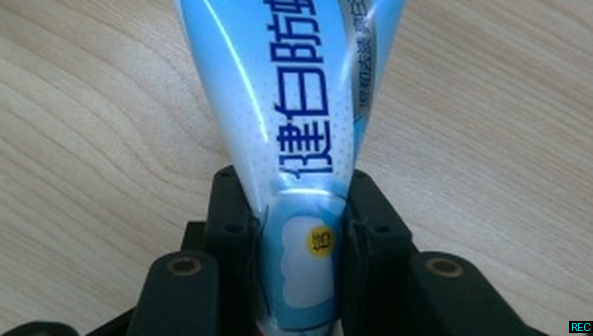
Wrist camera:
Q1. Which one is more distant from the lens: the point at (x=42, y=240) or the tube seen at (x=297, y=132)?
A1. The point at (x=42, y=240)

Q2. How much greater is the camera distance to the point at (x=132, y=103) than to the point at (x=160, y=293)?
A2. Around 0.097 m

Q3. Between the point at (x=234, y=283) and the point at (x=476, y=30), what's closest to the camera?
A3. The point at (x=234, y=283)

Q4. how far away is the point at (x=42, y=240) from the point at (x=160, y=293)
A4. Around 0.116 m

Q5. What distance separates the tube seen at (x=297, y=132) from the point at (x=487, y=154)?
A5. Around 0.110 m

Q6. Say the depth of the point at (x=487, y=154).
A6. Around 0.165 m

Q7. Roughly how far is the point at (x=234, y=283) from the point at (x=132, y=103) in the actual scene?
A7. Around 0.107 m

